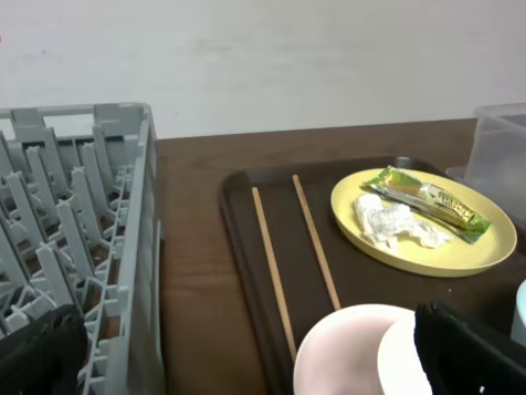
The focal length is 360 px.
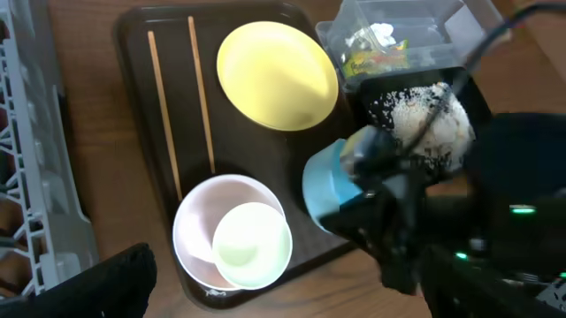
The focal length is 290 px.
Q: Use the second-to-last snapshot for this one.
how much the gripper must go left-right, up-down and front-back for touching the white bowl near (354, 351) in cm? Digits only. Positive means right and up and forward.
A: (7, -12, 10)
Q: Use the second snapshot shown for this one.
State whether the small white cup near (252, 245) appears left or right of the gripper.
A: left
